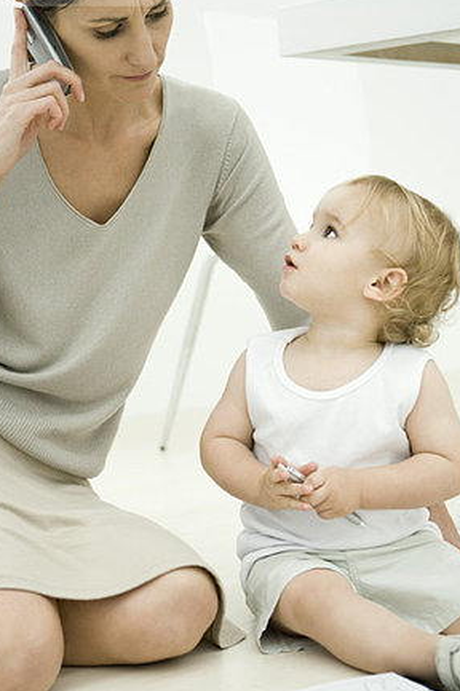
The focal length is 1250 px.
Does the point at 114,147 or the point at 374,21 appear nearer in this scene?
the point at 114,147

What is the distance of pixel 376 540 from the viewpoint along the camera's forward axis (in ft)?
4.40

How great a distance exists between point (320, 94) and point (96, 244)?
1.76 m

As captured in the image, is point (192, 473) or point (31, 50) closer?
point (31, 50)

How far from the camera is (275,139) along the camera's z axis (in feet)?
9.58

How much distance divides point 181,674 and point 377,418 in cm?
33

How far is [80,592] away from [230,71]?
182 cm

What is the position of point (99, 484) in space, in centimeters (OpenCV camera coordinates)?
(-23, 25, 223)

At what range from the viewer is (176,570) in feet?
4.10

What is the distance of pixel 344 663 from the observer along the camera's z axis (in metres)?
1.25

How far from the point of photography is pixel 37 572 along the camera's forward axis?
3.92ft

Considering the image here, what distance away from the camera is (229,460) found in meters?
1.34

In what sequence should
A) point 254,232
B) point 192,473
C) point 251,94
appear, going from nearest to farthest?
point 254,232, point 192,473, point 251,94

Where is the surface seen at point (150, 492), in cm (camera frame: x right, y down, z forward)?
(-14, 25, 213)

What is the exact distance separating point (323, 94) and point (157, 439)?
963mm

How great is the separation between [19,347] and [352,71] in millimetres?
1925

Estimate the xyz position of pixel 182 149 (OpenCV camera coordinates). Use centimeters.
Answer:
(-5, -22, 141)

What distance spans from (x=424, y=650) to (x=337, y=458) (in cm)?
25

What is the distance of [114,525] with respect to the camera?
4.30 feet

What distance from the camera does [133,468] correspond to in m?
2.35

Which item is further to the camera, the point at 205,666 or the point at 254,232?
the point at 254,232

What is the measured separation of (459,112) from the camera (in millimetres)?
3405

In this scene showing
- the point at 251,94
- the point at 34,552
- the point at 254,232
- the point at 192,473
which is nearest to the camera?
the point at 34,552
